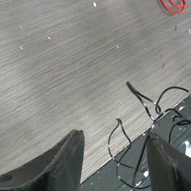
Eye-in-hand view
<question>Estimate the distance from the camera to pixel (170, 54).</question>
<answer>about 0.363 meters</answer>
<question>What is the distance between the camera and pixel (164, 17)?</question>
<answer>about 0.362 meters</answer>
<question>Tell me the depth offset from pixel (87, 102) to pixel (176, 15).</question>
<answer>about 0.084 meters</answer>
<question>Give the depth of pixel (27, 176) relative to the camera.</question>
<answer>about 0.076 meters</answer>
